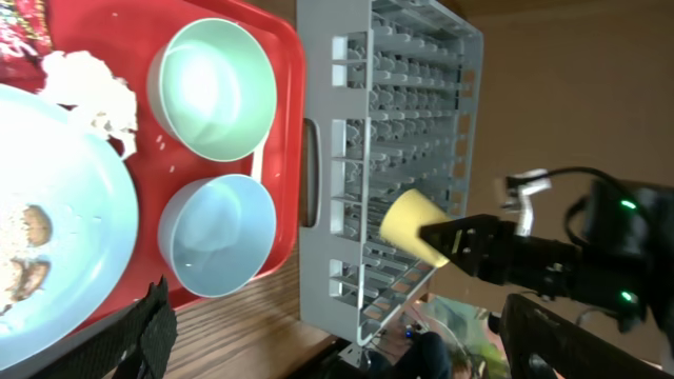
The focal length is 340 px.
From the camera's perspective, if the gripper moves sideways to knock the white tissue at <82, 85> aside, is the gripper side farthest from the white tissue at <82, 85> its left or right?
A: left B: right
B: right
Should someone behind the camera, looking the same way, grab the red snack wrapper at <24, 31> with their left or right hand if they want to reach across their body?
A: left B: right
B: right
